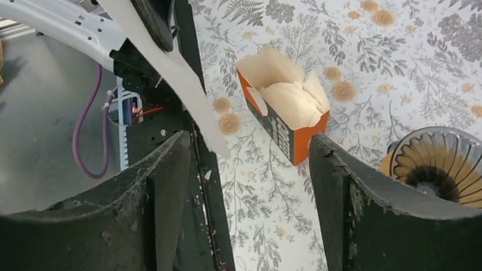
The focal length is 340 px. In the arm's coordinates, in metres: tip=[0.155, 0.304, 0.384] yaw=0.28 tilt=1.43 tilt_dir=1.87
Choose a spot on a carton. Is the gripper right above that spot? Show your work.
Carton: at (288, 103)
Spot straight below the gripper: (283, 250)
Offset right in the picture ≈ 0.020 m
Offset up in the picture ≈ 0.174 m
Picture right, in the arm's axes = (cos(yaw), sin(yaw)) = (cos(0.28), sin(0.28)) = (0.961, 0.276)
Picture up, in the arm's axes = (-sin(yaw), cos(yaw)) = (-0.276, 0.961)
Move = offset right × picture right + offset up × picture up = 0.020 × (0.961, 0.276) + 0.174 × (-0.276, 0.961) = (-0.029, 0.173) m
Target = tip + move = (0.155, 0.304) + (-0.029, 0.173) = (0.126, 0.477) m
Distance to move = √((-0.029)² + 0.173²) = 0.175 m
Lined up (within 0.02 m)? 0.175 ≥ 0.02, so no
